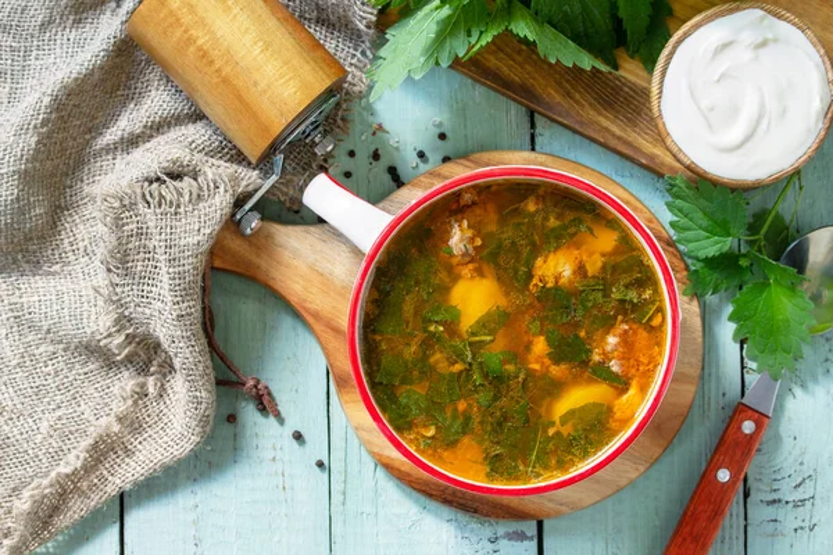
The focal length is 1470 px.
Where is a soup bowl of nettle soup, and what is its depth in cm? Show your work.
Pixel: (507, 325)
Endpoints: (304, 200), (651, 414)
Size in the image = sqrt((651 - 304)^2 + (414 - 200)^2) = 408 px
Real size: about 19.6 cm
Distance = focal length * real size / size in the image = 1470 * 19.6 / 408 = 70.6 cm
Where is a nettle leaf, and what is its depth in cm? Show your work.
Pixel: (773, 318)
Endpoints: (769, 260), (775, 378)
Size in the image = sqrt((775 - 769)^2 + (378 - 260)^2) = 118 px
Real size: about 5.8 cm
Distance = focal length * real size / size in the image = 1470 * 5.8 / 118 = 72.3 cm
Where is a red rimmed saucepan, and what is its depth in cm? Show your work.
Pixel: (388, 226)
Endpoints: (304, 193), (660, 401)
Size in the image = sqrt((660 - 304)^2 + (401 - 193)^2) = 412 px
Real size: about 19.4 cm
Distance = focal length * real size / size in the image = 1470 * 19.4 / 412 = 69.2 cm
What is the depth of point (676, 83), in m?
0.727
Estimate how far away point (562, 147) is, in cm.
77.1
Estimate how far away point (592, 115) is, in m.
0.752
